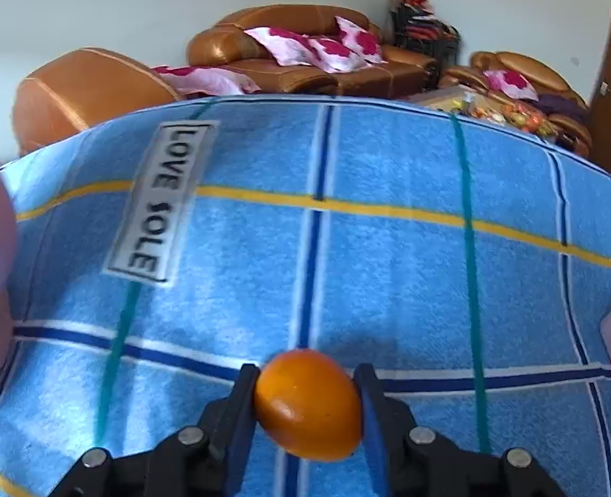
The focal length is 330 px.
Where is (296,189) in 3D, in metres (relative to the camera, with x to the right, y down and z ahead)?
(-0.005, -0.029, 0.157)

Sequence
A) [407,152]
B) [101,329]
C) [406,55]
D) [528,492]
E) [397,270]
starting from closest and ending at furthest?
[528,492]
[101,329]
[397,270]
[407,152]
[406,55]

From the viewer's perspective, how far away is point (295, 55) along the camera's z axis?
173.2 cm

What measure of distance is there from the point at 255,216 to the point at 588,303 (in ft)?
0.676

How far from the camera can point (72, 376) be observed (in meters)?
0.105

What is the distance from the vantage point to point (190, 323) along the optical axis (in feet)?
0.412

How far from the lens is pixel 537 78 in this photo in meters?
2.411

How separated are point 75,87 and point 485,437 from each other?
1.006m

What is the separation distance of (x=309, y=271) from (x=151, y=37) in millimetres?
2248

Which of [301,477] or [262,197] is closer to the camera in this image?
[301,477]

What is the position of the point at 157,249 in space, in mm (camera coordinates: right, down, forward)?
(-67, -1, 139)

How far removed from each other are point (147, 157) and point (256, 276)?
9.4 centimetres

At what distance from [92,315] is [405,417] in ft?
0.430

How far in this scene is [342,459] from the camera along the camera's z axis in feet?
0.304

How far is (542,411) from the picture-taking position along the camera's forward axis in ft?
0.359

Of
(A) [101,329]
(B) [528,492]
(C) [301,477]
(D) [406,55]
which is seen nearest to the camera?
(B) [528,492]

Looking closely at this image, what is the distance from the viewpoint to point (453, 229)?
0.155m

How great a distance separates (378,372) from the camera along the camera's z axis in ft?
0.402

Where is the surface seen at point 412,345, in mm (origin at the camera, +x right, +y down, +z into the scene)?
(46, 40, 129)

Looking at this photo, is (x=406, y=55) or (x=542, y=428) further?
(x=406, y=55)

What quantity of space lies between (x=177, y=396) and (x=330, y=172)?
4.87 inches

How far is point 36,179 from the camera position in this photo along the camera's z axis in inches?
7.03

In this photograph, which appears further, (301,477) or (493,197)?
(493,197)
